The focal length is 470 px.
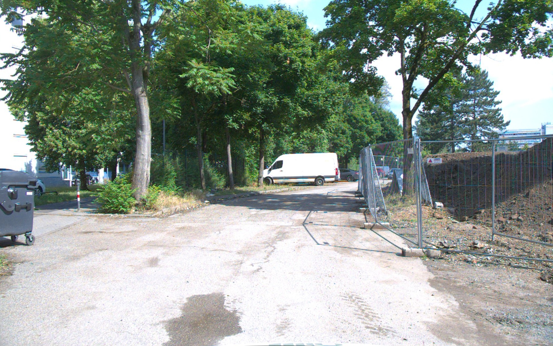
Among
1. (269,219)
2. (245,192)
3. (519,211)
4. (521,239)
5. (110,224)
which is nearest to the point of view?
(521,239)

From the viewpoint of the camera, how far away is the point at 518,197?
40.6ft

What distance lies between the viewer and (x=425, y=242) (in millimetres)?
8814

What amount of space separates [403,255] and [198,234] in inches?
191

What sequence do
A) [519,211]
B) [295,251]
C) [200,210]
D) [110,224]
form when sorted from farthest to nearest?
1. [200,210]
2. [110,224]
3. [519,211]
4. [295,251]

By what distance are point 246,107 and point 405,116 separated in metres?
11.0

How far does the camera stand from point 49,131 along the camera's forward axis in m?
28.8

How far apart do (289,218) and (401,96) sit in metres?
6.34

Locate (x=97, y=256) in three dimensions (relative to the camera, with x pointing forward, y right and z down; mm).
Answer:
(8117, -3210, 1432)

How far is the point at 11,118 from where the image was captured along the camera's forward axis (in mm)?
41410

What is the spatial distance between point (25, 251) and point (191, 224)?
4.54m

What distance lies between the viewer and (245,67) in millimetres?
19797

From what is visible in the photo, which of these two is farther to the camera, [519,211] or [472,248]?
[519,211]

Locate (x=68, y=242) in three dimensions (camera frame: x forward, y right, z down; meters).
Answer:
(9.79, -4.48, 1.44)

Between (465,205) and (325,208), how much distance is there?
466cm

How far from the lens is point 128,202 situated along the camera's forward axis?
48.8ft

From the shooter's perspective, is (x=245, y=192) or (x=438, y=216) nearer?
(x=438, y=216)

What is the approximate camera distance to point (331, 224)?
12.4 metres

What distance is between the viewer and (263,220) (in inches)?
536

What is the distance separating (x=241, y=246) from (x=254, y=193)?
15.2 metres

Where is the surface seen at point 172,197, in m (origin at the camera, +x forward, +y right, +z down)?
(16.64, -3.87, 0.94)

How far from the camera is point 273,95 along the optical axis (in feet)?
87.0

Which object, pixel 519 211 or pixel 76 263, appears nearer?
pixel 76 263
